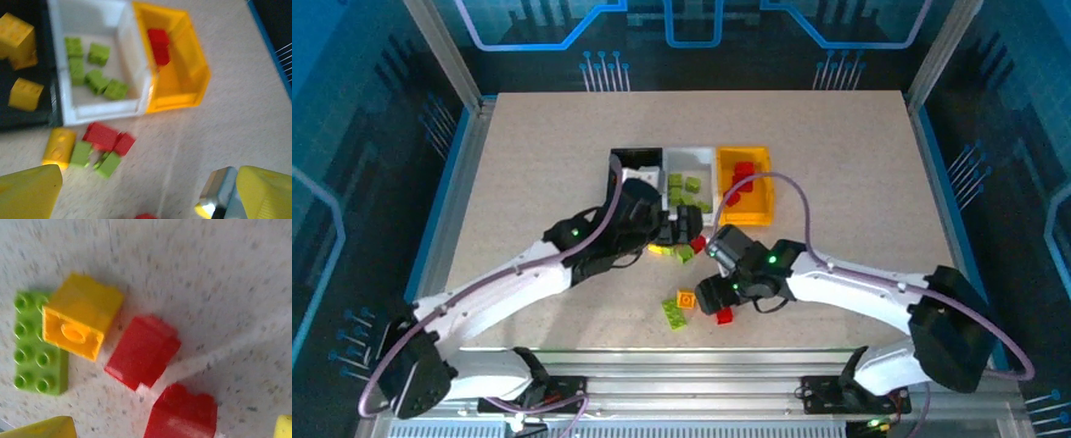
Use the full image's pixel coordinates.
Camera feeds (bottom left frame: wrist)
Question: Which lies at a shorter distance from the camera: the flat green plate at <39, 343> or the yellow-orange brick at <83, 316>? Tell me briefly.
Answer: The yellow-orange brick.

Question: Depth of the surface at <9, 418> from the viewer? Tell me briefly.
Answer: Roughly 0.189 m.

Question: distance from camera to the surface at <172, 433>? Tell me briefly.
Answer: It's 0.120 m away.

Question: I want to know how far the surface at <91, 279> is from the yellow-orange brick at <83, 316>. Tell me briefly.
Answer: roughly 0.026 m

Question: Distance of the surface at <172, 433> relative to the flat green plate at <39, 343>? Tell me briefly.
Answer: Roughly 0.096 m.

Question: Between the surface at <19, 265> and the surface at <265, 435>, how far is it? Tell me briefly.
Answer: About 0.182 m apart.

